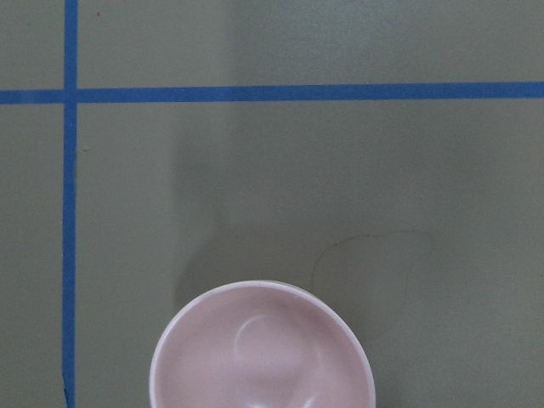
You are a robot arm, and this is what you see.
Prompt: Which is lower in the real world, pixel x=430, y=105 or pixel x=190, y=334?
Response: Pixel x=430, y=105

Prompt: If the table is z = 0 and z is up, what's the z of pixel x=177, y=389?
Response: 41 mm

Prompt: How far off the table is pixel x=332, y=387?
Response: 16 mm

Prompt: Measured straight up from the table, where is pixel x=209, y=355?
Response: 19 mm

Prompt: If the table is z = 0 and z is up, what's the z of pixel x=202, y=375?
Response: 24 mm

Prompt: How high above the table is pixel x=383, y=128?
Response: 0 mm

